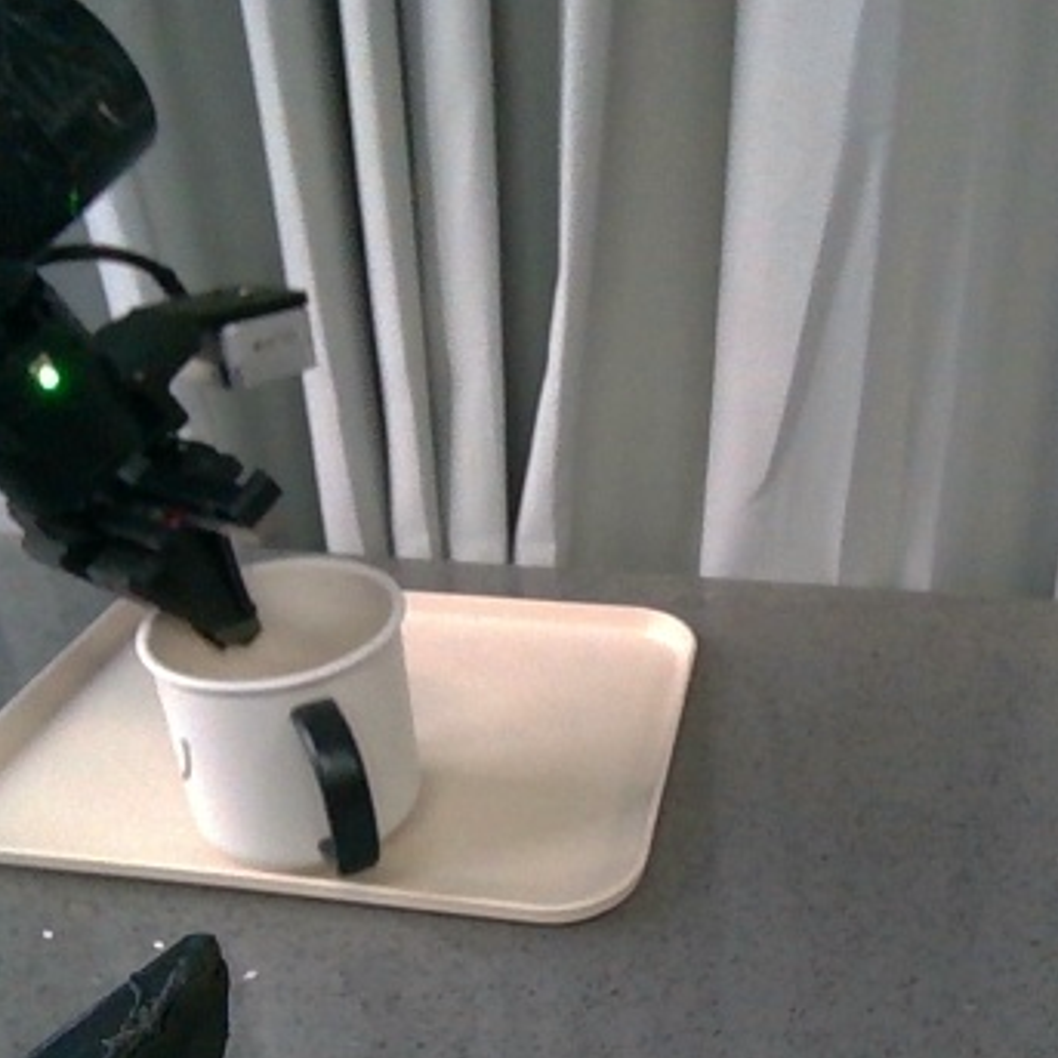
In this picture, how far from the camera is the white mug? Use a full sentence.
In this image, the depth of the white mug is roughly 16.9 in.
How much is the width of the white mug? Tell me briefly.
The white mug is roughly 3.3 in across.
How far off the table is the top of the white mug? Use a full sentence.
Measured up from the table, the highest point of the white mug is at 3.8 in.
